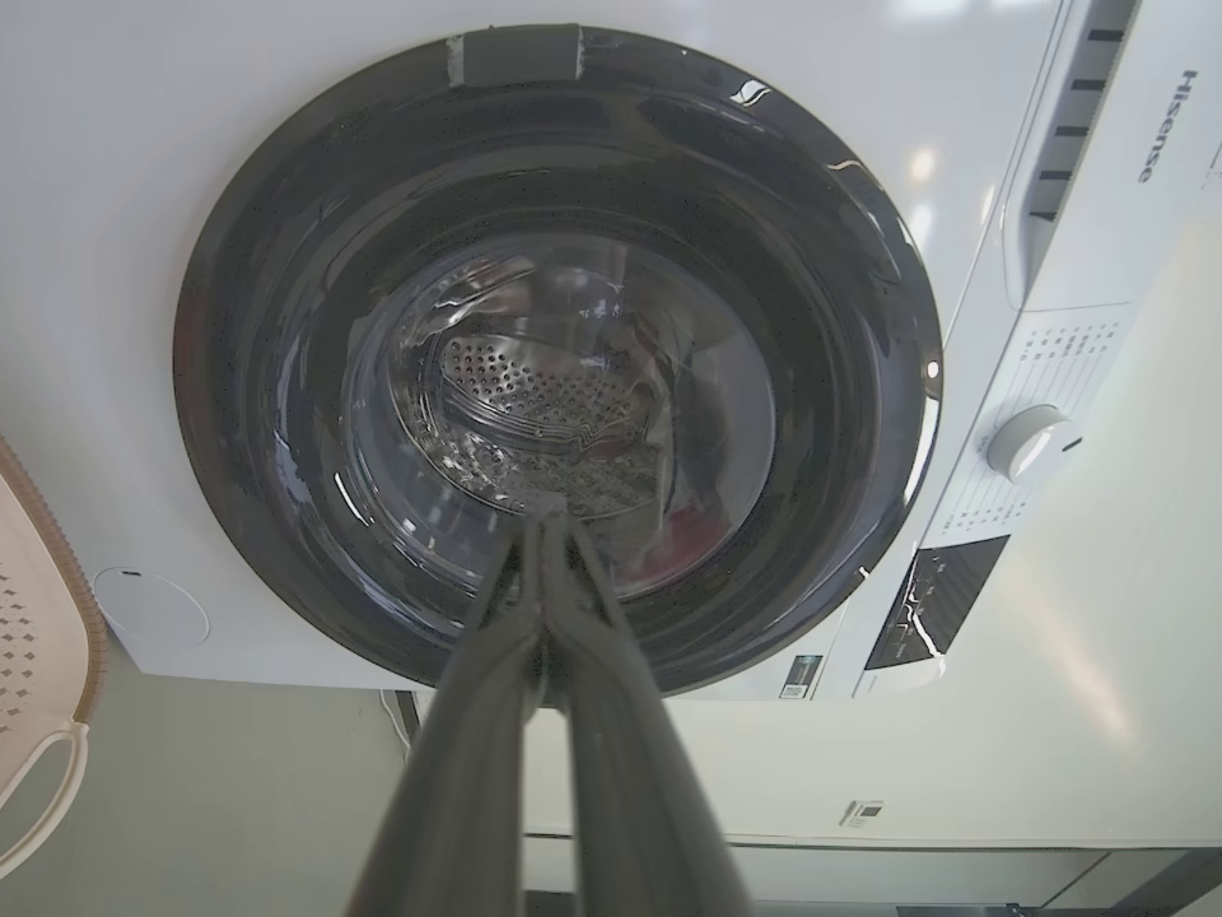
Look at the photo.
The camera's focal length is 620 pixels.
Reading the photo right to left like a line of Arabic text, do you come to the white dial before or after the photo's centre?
Before.

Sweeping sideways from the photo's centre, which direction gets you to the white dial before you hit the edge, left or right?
Right.

